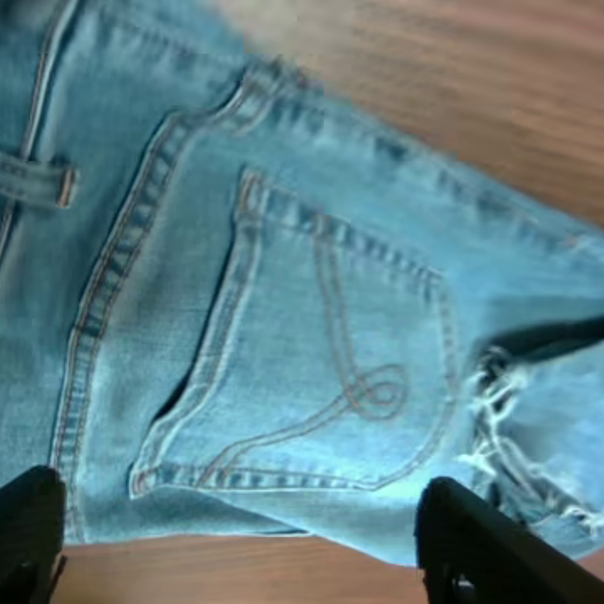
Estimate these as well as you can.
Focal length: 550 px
Q1. From the tips of the fingers, how far forward along the approach axis is the stitched back pocket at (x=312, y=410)? (Unit: centimetres) Just the number.
A1. 14.7

Q2. How much further along its pointing direction must the tool tip go to reach the level of the denim at (x=203, y=301)? (Unit: centimetres) Just the number.
A2. 13.2

Q3. I'm aiming for the denim at (x=203, y=301): left or right from here?
A3. left

